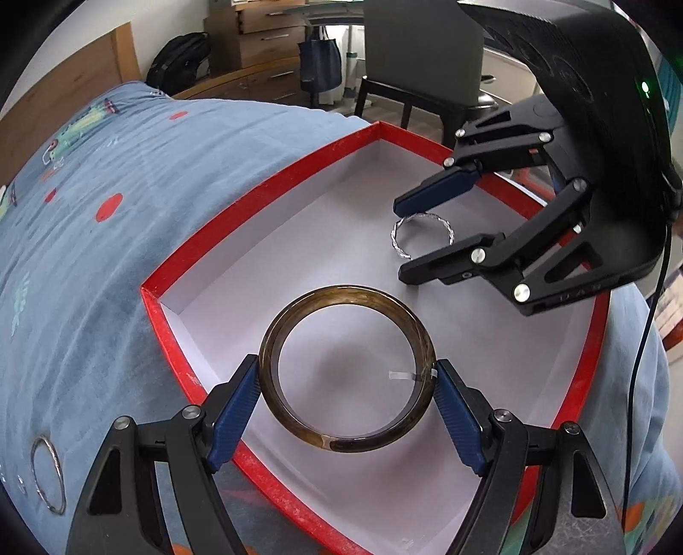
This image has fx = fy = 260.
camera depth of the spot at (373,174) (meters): 0.196
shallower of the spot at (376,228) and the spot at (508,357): spot at (508,357)
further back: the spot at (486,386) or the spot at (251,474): spot at (486,386)
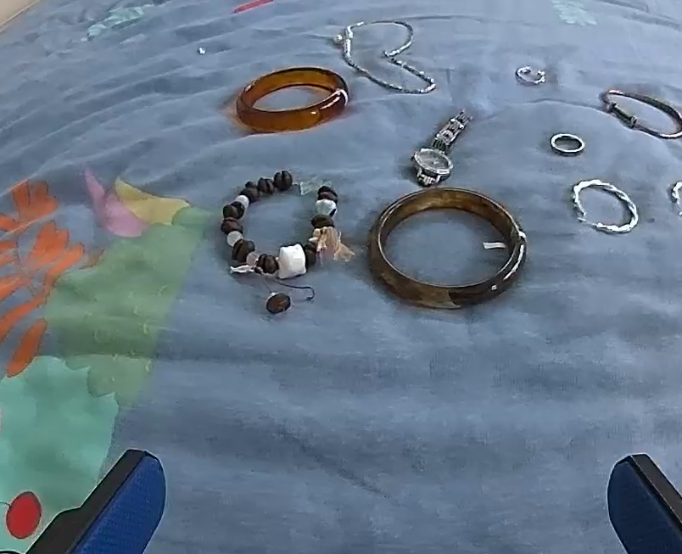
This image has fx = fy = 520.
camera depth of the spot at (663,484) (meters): 0.082
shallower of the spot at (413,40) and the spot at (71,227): spot at (71,227)
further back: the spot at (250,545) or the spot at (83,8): spot at (83,8)
